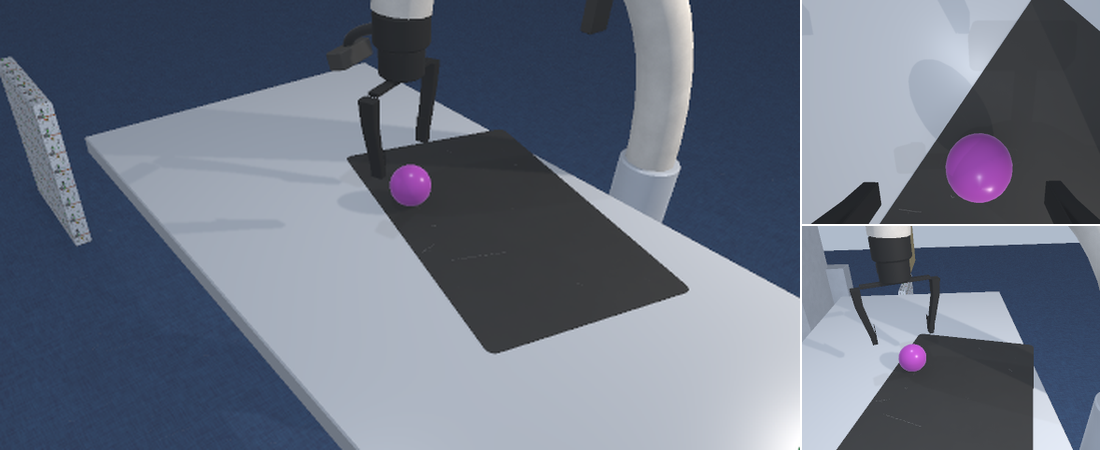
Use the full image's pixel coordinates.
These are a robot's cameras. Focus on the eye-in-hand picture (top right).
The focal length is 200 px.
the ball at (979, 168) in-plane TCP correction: right: 1.0 centimetres, then up: 0.5 centimetres
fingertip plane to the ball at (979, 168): 2.1 centimetres
